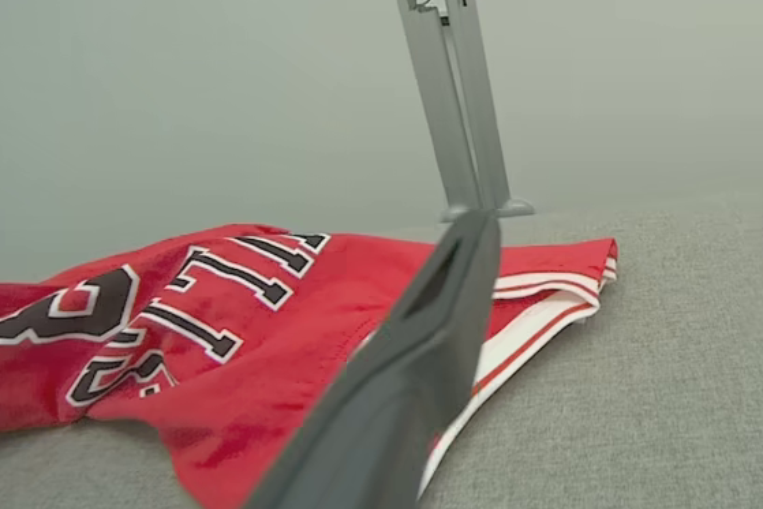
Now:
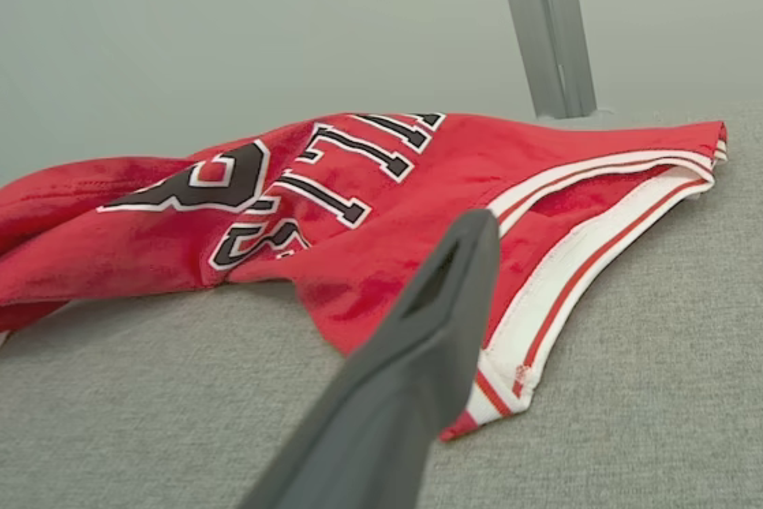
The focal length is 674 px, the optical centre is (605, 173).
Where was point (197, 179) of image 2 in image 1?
[57, 309]
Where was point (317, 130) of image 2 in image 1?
[191, 254]
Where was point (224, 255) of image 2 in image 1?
[83, 391]
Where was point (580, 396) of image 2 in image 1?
out of view
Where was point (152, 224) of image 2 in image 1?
[5, 359]
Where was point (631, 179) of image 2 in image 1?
[516, 304]
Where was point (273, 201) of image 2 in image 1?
[138, 333]
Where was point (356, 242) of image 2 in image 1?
[223, 381]
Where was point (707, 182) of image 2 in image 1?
[593, 305]
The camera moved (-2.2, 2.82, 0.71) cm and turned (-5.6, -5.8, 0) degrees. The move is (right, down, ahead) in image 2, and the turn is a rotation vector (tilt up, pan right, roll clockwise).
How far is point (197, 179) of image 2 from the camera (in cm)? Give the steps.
Match in image 1: (57, 309)
Lens distortion: too large to triangulate
Depth by eye ≈ 32.3 cm
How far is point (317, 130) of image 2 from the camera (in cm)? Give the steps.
Match in image 1: (191, 254)
Lens distortion: small
With the camera's turn undone = (191, 254) rotated by (5.6, 5.8, 0) degrees = (282, 185)
Shift in y = 185 - 130 = 55 px
Pixels from centre = 185 - 173 = 12 px
Depth = (focal length × move down - pixels from centre × move ahead) / shift = (674 × 2.82 - 12 × 0.71) / 55 = (1900.68 - 8.52) / 55 = 1892.16 / 55 = 34.4 cm
